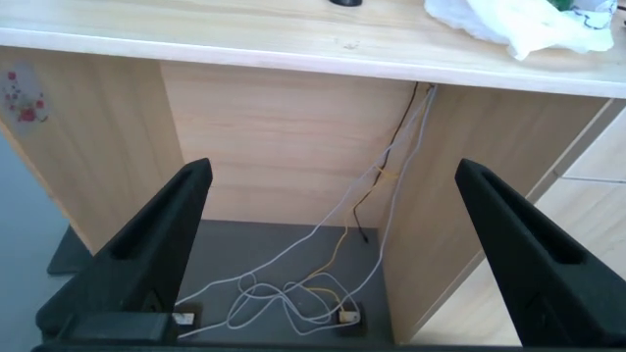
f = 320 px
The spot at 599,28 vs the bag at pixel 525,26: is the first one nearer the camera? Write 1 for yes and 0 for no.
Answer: 0
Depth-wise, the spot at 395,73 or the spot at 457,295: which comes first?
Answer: the spot at 395,73
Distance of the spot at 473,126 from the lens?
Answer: 0.682m
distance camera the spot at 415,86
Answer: 0.877m
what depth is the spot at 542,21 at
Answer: 0.358m
